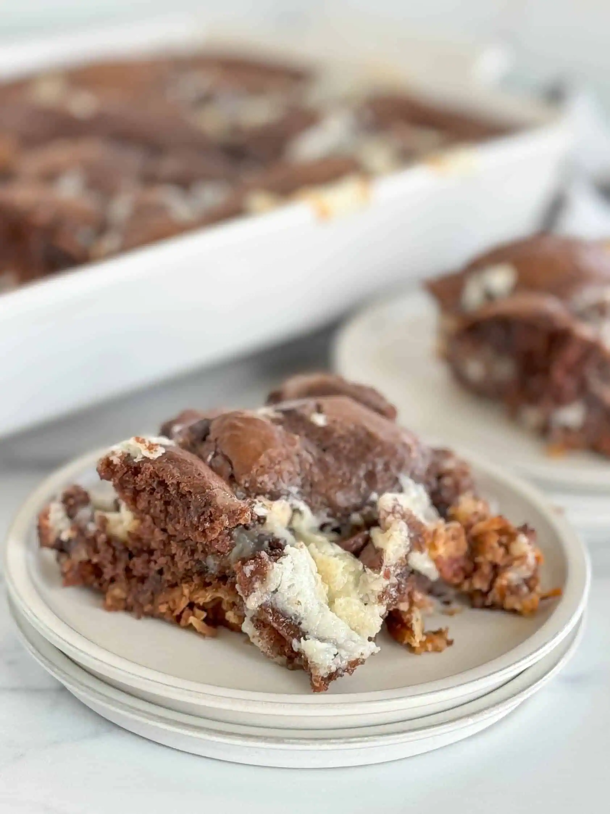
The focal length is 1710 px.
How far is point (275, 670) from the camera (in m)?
0.478
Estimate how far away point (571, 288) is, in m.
0.636
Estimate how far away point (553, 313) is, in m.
0.625
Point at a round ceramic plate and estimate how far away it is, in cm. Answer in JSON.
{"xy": [292, 742], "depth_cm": 45.5}
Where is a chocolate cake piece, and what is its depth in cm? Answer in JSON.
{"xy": [291, 529], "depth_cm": 49.0}
